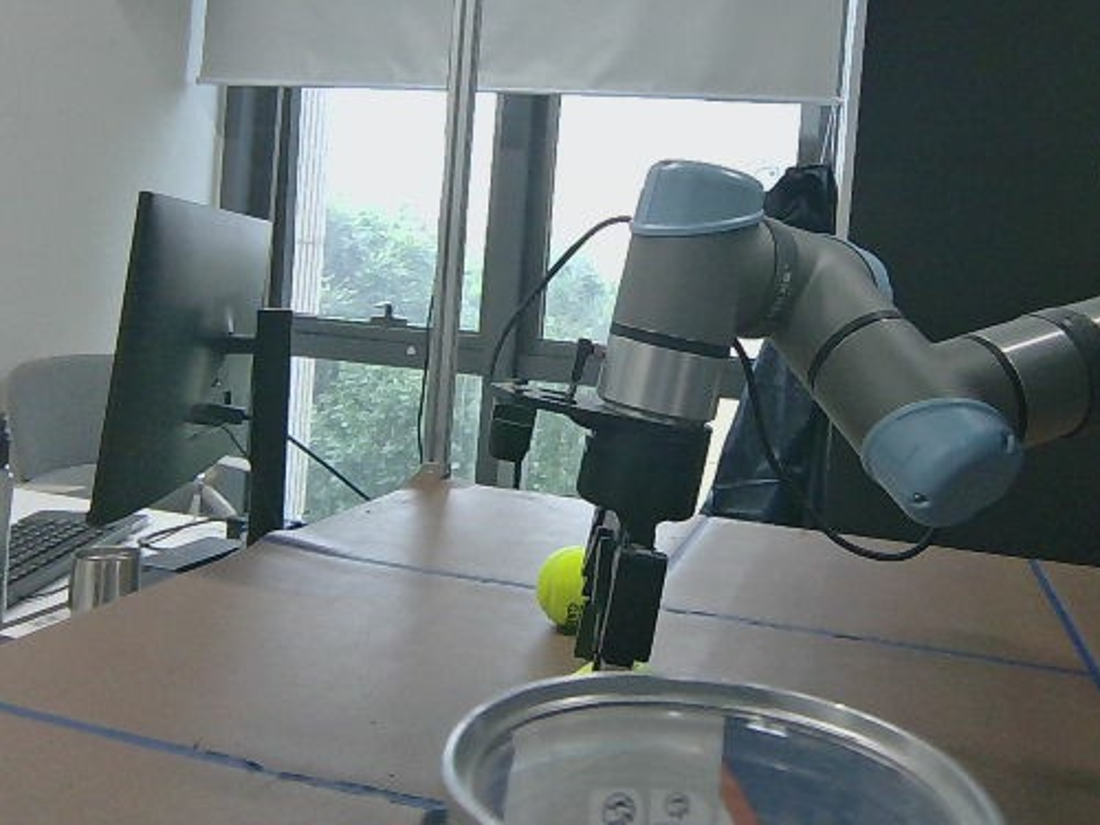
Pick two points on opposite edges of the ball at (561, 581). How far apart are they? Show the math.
True span ≈ 6.7 cm
Opposite edges: (560, 551), (563, 632)
Span in pixels = √((563 − 560)² + (632 − 551)²) = 81 px
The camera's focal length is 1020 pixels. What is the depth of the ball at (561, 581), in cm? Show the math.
Distance from the camera = focal length × true span ÷ span in pixels = 1020 × 6.7 ÷ 81 = 84.4 cm
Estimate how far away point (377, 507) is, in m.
1.23
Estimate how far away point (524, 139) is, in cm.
284.2
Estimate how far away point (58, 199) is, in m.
2.36
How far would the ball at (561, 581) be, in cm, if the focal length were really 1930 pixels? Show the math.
Distance from the camera = focal length × true span ÷ span in pixels = 1930 × 6.7 ÷ 81 = 159.6 cm
